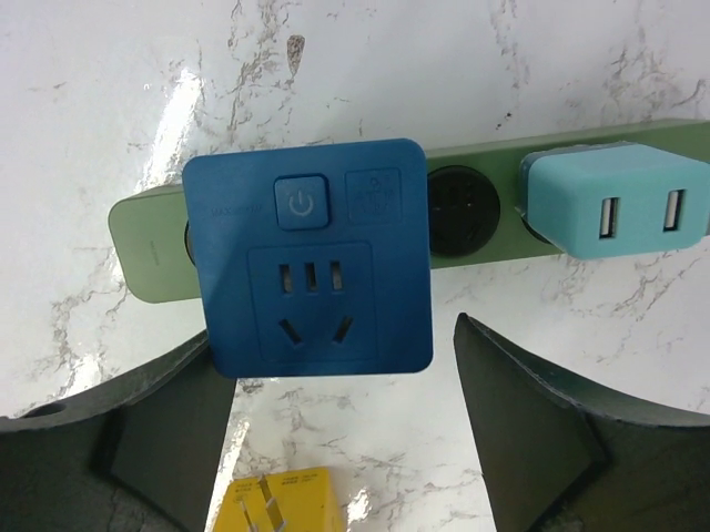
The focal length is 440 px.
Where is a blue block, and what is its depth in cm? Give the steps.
Position in the image: (308, 237)
Opposite edges: (197, 271), (428, 254)
Size in pixels = √((428 − 197)² + (271 − 254)²) = 232 px
Physical size ≈ 5.9 cm
Distance from the camera = focal length × physical size ÷ size in pixels = 440 × 5.9 ÷ 232 = 11.2 cm
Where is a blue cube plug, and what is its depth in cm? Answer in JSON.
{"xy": [612, 200], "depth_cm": 12.2}
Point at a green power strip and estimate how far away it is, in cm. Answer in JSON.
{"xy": [146, 222], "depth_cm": 17.3}
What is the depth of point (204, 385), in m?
0.11
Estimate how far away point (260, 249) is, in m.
0.11
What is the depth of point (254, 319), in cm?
11.4
